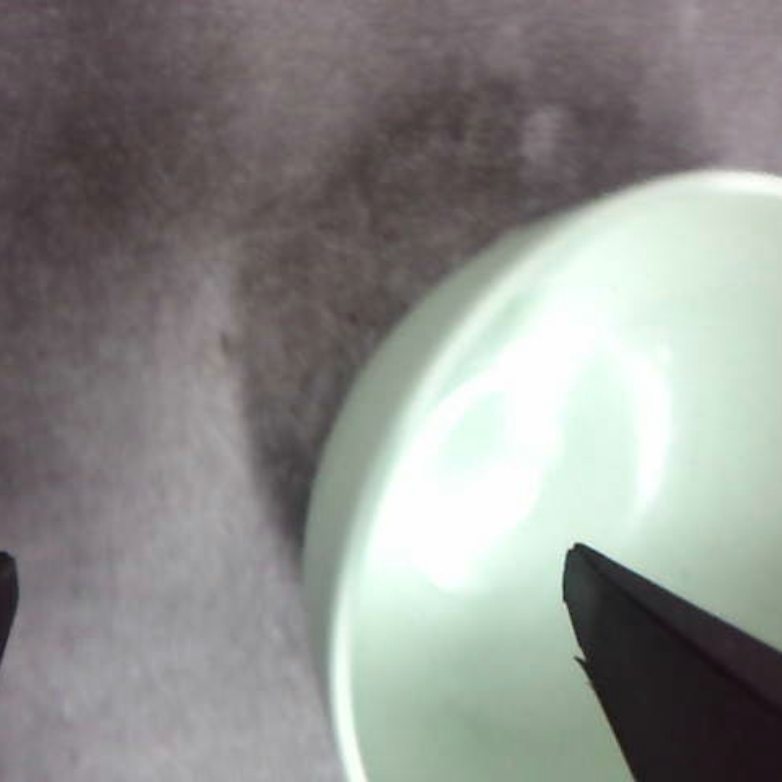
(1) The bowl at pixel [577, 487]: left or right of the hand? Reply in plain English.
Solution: For alignment with the bowl at pixel [577, 487], the direction of travel is right.
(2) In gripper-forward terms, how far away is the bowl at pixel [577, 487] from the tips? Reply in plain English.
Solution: The bowl at pixel [577, 487] lies ahead of the gripper tips, along the gripper axis, by 0.055 metres.
